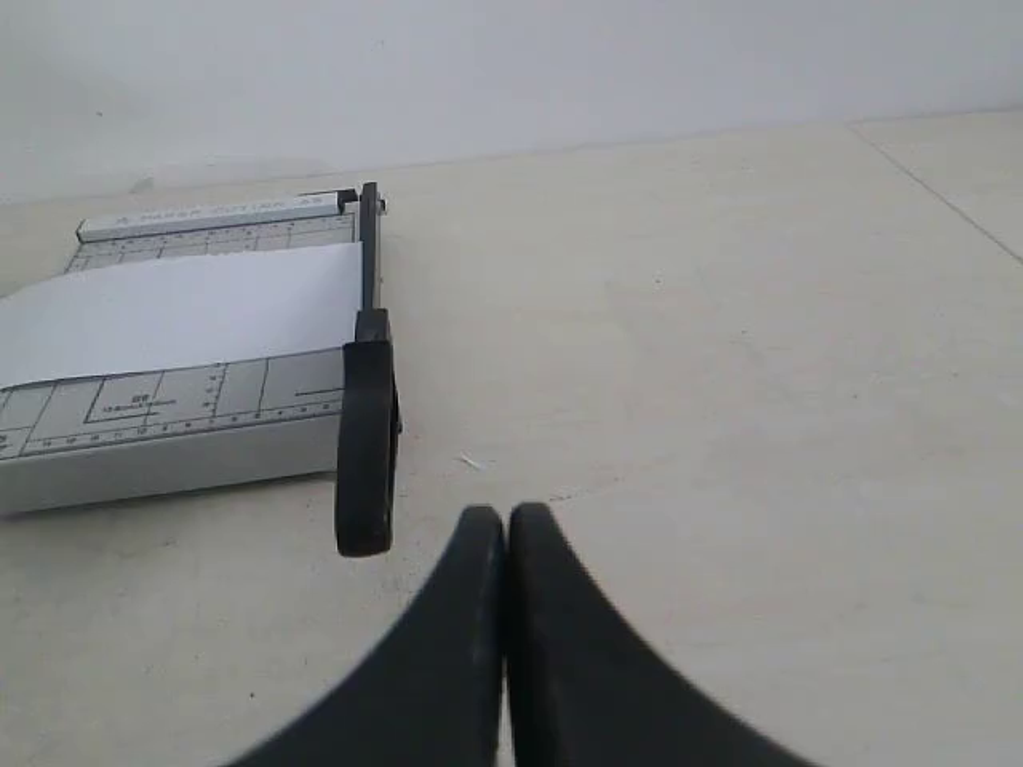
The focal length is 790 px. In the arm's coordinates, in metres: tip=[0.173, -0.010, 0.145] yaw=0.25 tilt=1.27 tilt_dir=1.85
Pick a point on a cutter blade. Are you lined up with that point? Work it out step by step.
Cutter blade: pixel (365, 433)
Where the gripper would land if lowered straight down: below the picture
Error right in the picture: about -0.060 m
Error up in the picture: about 0.143 m
Picture right, in the arm's axes = (cos(yaw), sin(yaw)) = (cos(0.25), sin(0.25)) = (0.969, 0.247)
Picture up, in the arm's axes = (-sin(yaw), cos(yaw)) = (-0.247, 0.969)
Move = error right * picture right + error up * picture up = -0.060 * (0.969, 0.247) + 0.143 * (-0.247, 0.969) = (-0.093, 0.124) m
Goal = tip + move = (0.173, -0.010) + (-0.093, 0.124) = (0.080, 0.114) m
Length of the move = sqrt((-0.093)^2 + 0.124^2) = 0.155 m
Lined up (within 0.02 m)? 0.155 >= 0.02, so no
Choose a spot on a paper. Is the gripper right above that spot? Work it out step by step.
Paper: pixel (178, 312)
Where the gripper would land if lowered straight down: below the picture
Error right in the picture: about -0.188 m
Error up in the picture: about 0.280 m
Picture right, in the arm's axes = (cos(yaw), sin(yaw)) = (cos(0.25), sin(0.25)) = (0.969, 0.247)
Picture up, in the arm's axes = (-sin(yaw), cos(yaw)) = (-0.247, 0.969)
Move = error right * picture right + error up * picture up = -0.188 * (0.969, 0.247) + 0.280 * (-0.247, 0.969) = (-0.251, 0.225) m
Goal = tip + move = (0.173, -0.010) + (-0.251, 0.225) = (-0.078, 0.215) m
Length of the move = sqrt((-0.251)^2 + 0.225^2) = 0.337 m
Lined up (within 0.02 m)? 0.337 >= 0.02, so no
